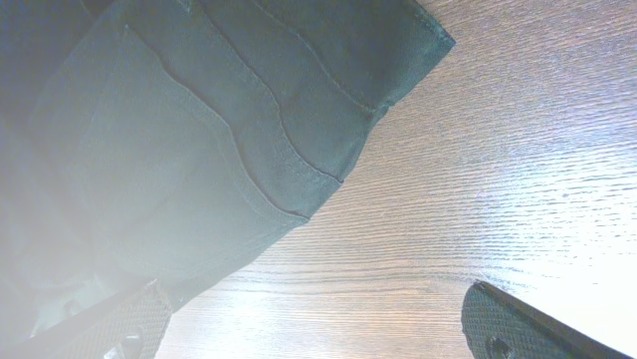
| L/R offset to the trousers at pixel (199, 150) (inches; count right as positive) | -2.9 |
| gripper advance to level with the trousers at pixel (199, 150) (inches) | 4.6 |
